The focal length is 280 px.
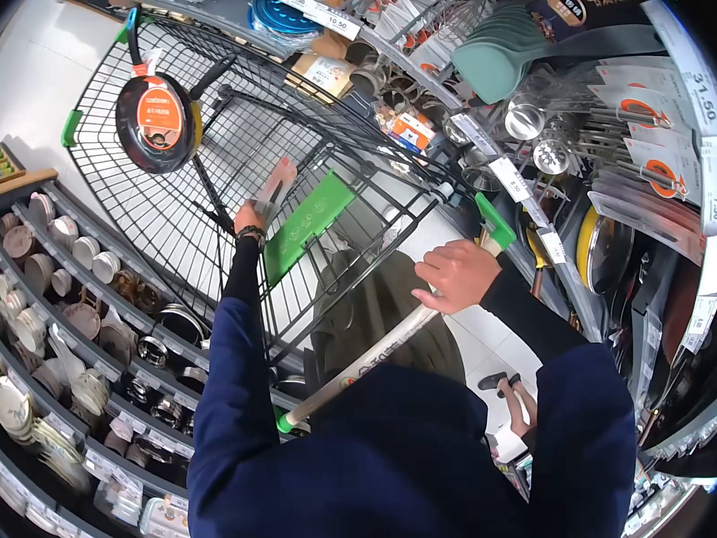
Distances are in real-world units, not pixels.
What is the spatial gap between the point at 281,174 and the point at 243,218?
205 millimetres

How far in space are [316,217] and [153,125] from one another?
1.734ft

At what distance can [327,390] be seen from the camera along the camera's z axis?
0.427m

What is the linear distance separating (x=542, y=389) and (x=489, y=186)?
858 mm

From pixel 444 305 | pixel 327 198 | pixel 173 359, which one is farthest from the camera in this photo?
pixel 173 359

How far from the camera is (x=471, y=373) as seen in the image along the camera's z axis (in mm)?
1990

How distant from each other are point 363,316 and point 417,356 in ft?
0.704

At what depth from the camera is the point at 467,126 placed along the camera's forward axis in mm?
402

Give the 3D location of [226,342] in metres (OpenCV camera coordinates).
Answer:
(-0.180, 0.100, 0.338)

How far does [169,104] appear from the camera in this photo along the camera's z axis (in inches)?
18.23

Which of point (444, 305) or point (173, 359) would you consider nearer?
point (444, 305)

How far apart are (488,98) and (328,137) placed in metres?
0.536

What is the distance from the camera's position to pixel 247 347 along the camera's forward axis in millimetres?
352

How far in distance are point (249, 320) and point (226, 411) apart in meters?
0.173

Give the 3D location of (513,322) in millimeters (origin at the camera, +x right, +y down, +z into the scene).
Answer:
(207, 69, 321)

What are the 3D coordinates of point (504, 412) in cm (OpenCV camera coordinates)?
(160.8, 151.7, 239.2)

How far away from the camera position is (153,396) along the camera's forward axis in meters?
0.755

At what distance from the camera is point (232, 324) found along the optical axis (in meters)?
0.365

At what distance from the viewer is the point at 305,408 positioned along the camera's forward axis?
0.436 m

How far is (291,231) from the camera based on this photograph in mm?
620

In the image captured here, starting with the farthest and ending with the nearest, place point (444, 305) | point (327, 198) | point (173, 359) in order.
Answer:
point (173, 359) > point (327, 198) > point (444, 305)

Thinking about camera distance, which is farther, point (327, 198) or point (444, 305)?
point (327, 198)

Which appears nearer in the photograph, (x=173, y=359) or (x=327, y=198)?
(x=327, y=198)
